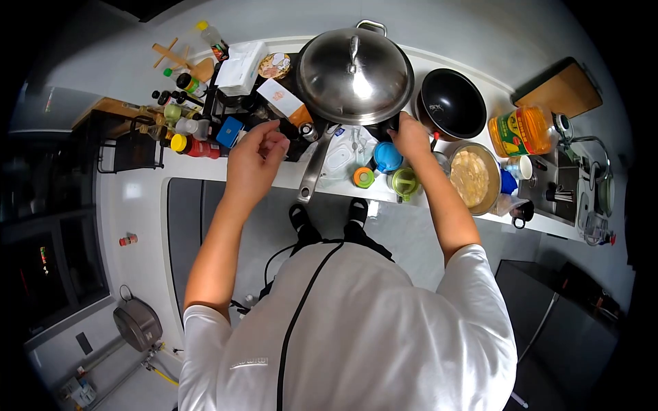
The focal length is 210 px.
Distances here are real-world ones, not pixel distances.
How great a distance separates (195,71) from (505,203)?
1.335 meters

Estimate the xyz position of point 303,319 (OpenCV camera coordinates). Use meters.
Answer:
(-0.022, 0.138, 0.253)

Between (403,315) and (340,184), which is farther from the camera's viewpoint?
(340,184)

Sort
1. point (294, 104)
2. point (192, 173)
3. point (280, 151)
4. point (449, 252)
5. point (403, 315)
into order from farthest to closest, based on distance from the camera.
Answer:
point (192, 173)
point (294, 104)
point (449, 252)
point (280, 151)
point (403, 315)

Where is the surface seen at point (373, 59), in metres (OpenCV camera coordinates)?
(0.126, -0.368, 0.386)

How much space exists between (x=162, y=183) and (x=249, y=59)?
2.204 ft

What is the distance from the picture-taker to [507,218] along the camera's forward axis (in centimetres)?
59.7

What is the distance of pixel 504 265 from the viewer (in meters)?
1.291

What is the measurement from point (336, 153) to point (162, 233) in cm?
89.3

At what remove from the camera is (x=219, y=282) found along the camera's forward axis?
32.3cm

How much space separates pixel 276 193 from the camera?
1564 mm

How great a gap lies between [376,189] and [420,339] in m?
0.524

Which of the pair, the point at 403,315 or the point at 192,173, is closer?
the point at 403,315

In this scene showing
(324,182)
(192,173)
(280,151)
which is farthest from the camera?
(192,173)

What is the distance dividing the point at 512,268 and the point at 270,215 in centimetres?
229.6

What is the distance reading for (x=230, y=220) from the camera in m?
0.315

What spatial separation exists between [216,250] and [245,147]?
176mm

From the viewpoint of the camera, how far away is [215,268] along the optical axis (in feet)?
1.040

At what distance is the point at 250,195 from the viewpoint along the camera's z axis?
1.032 feet

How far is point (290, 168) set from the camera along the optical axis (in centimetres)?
66.1

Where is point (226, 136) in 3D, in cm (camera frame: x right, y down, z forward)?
(-27.5, -23.1, 54.5)

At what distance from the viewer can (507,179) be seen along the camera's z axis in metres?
0.550
